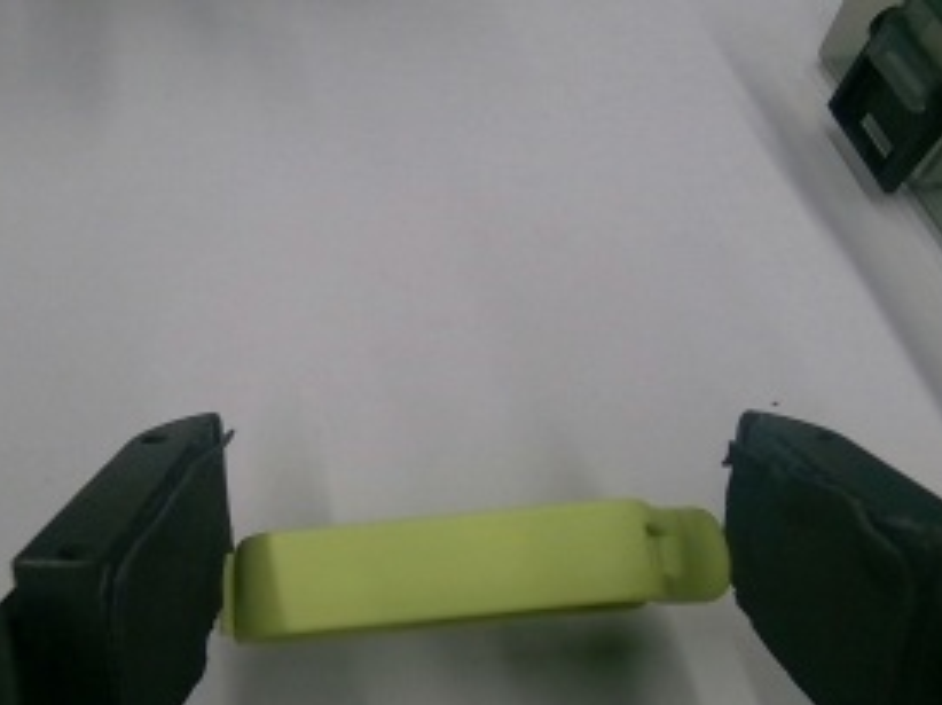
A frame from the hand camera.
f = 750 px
Any idea how wide the green clip is in centimetres?
1.1cm.

How long is the green clip in centimetres?
5.8cm.

What's the depth to the green clip in centimetres?
8.2cm.

